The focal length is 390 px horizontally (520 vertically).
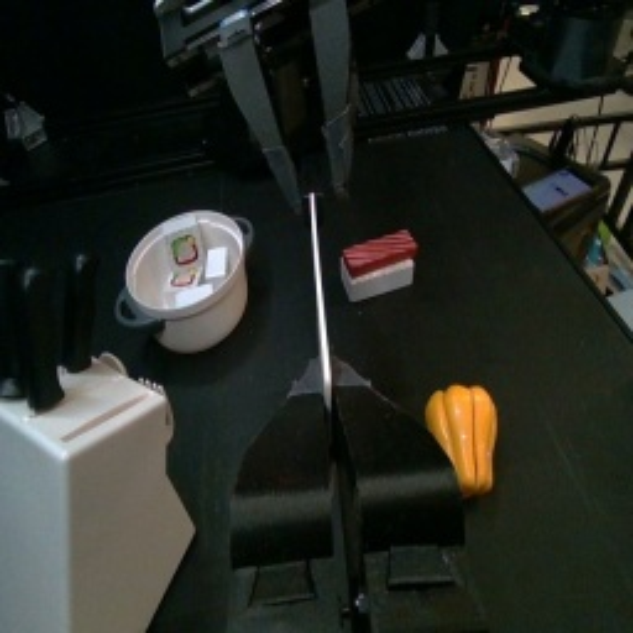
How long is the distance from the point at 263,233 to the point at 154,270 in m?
0.16

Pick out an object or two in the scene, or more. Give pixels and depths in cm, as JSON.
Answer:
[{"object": "white knife block", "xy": [70, 495], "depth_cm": 19.4}, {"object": "red bar", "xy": [379, 258], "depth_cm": 44.1}]

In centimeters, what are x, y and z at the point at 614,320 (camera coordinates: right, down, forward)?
(31.4, 0.0, 40.6)

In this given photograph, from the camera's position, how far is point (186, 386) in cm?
39.4

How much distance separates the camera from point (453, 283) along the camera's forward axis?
1.523ft

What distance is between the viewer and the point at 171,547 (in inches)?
10.88

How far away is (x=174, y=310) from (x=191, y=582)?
18.0cm

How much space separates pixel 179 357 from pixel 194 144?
1.431 ft

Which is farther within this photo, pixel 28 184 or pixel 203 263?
pixel 28 184

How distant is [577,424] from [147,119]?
852mm

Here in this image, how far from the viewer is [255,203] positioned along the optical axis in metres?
0.59

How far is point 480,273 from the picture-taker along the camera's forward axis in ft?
1.54

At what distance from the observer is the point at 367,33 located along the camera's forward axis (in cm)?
83.1

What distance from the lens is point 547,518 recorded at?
0.981 ft

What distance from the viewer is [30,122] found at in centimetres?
80.5

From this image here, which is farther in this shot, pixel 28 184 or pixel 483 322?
pixel 28 184

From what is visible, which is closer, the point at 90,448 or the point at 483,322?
the point at 90,448

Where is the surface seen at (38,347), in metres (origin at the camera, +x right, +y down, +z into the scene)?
(-0.144, 0.011, 0.198)
